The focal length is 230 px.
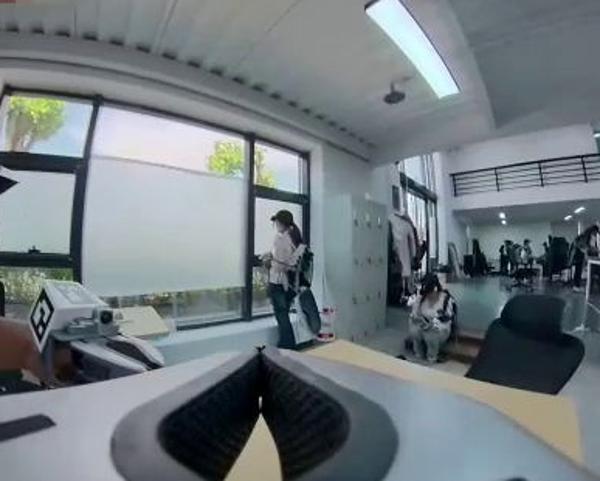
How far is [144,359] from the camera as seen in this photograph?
225 mm

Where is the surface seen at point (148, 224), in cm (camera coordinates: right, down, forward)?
(-138.4, -14.6, 186.8)

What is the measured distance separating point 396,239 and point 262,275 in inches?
87.18

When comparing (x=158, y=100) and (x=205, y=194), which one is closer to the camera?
(x=158, y=100)

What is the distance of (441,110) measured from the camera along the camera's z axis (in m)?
2.477

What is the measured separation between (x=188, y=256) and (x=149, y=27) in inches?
80.64

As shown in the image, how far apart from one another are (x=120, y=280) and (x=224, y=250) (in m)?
1.071

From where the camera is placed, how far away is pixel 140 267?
5.970 ft

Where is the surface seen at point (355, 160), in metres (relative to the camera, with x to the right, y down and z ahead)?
(0.869, -1.206, 3.477)

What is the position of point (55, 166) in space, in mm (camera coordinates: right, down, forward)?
(-1999, -614, 1262)

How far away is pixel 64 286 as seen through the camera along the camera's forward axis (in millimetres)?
217

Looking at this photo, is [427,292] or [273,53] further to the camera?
[427,292]

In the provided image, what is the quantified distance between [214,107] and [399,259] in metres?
3.279

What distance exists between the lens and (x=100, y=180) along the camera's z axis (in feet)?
5.093

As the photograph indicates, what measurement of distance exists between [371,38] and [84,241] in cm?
290.0

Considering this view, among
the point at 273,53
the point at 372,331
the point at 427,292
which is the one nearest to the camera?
the point at 273,53

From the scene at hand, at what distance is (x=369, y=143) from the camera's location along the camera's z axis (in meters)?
3.510

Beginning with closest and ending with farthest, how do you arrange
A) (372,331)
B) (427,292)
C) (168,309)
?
(168,309) < (427,292) < (372,331)

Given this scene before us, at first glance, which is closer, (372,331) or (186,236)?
(186,236)

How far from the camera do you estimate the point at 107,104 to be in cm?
151.7

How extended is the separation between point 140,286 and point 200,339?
2.439 ft

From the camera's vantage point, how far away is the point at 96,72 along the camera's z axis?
3.974 ft

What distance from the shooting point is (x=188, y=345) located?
184.6 cm
